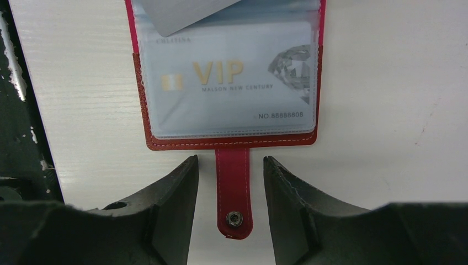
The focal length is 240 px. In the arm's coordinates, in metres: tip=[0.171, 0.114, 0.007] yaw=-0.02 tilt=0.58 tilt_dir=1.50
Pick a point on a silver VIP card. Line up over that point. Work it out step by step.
Silver VIP card: pixel (229, 71)
Where the gripper would land: (230, 160)
Gap right in the image ≈ 0.000 m
Gap up in the image ≈ 0.054 m
Image right, in the arm's axes = (cos(yaw), sin(yaw)) = (cos(-0.02), sin(-0.02)) = (1.000, -0.020)
Image up, in the arm's axes = (-sin(yaw), cos(yaw)) = (0.020, 1.000)
Move = gap right × image right + gap up × image up = 0.000 × (1.000, -0.020) + 0.054 × (0.020, 1.000) = (0.001, 0.054) m
Goal = tip + move = (0.171, 0.114) + (0.001, 0.054) = (0.172, 0.168) m
Distance to move = √(0.001² + 0.054²) = 0.054 m
Lined up before moving (within 0.02 m)? 0.054 ≥ 0.02, so no
